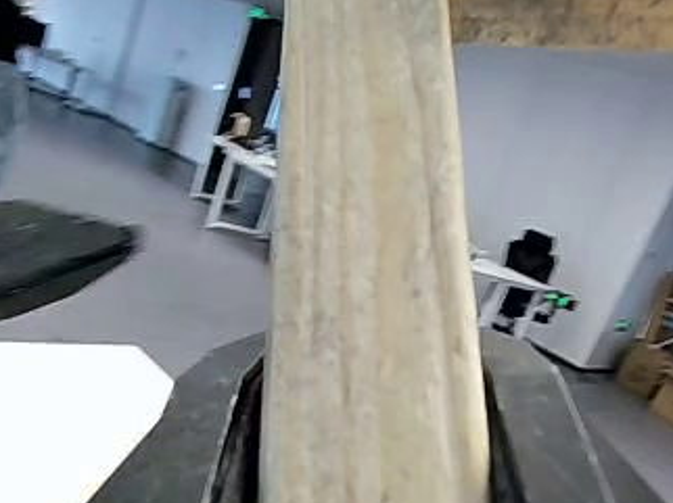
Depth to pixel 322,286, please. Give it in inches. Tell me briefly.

Looks like 2.9 in.

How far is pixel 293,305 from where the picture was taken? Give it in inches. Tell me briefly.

The camera is 2.9 in from pixel 293,305.

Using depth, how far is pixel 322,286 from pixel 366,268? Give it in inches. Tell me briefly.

0.2 in

